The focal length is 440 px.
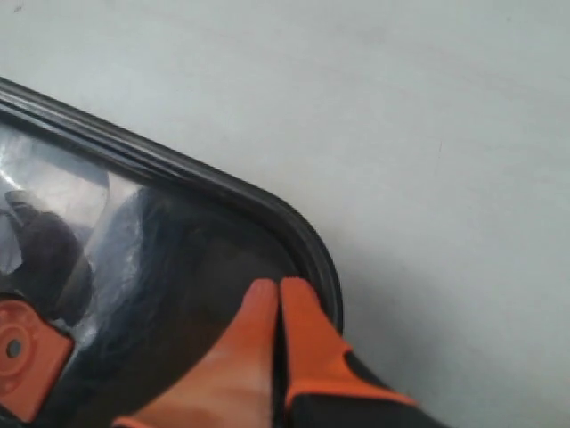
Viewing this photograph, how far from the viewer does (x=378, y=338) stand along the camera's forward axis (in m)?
0.171

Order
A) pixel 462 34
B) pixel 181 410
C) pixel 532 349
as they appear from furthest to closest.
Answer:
pixel 462 34, pixel 532 349, pixel 181 410

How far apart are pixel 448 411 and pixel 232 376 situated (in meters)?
0.126

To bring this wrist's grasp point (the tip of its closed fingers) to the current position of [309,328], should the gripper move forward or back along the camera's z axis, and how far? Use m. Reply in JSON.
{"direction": "back", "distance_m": 0.031}

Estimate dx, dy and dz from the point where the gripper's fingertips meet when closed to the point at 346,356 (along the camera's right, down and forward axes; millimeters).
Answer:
(12, -3, -40)

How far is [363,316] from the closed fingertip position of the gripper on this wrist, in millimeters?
64

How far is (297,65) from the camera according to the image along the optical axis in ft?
0.635

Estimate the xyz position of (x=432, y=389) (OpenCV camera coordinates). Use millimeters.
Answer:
(56, 73, 166)

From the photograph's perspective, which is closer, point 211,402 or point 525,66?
point 211,402

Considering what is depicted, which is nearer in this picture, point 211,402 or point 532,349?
point 211,402

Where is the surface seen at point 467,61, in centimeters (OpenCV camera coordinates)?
(7.7, -5.6, 18.6)

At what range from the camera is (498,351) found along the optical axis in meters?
0.166

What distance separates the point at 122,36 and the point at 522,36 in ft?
0.576

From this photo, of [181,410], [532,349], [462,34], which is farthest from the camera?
[462,34]

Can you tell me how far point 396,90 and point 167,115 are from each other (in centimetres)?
10.0

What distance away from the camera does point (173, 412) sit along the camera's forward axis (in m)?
0.061

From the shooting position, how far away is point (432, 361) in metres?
0.168

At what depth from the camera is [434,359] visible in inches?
6.62

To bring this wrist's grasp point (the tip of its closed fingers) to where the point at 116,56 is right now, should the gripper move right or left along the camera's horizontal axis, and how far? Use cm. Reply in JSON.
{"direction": "left", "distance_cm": 7.6}

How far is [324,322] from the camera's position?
0.092 meters

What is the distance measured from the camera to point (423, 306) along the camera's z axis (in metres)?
0.172

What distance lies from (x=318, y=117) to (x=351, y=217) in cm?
4.5

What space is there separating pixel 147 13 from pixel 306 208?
118mm

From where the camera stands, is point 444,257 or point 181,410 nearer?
point 181,410

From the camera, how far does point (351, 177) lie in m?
0.183

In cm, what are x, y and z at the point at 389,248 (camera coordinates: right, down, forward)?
(4.3, 2.1, 17.7)

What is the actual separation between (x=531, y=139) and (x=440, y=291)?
0.233ft
